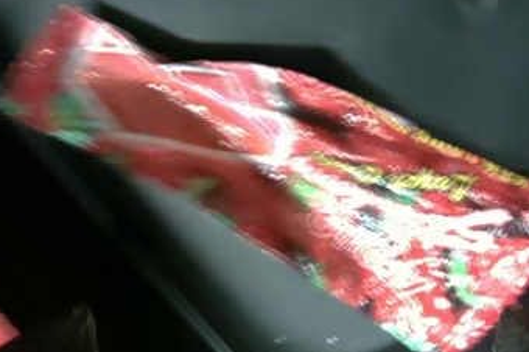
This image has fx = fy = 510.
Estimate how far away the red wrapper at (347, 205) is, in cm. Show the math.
Actual size: about 14.3 cm
Opposite edges: (20, 58), (525, 286)
Size in pixels = sqrt((525 - 20)^2 + (286 - 58)^2) = 554 px
Distance = focal length * actual size / size in pixels = 510 * 14.3 / 554 = 13.2 cm
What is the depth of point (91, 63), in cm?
13.1
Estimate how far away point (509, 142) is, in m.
0.11
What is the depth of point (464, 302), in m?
0.13
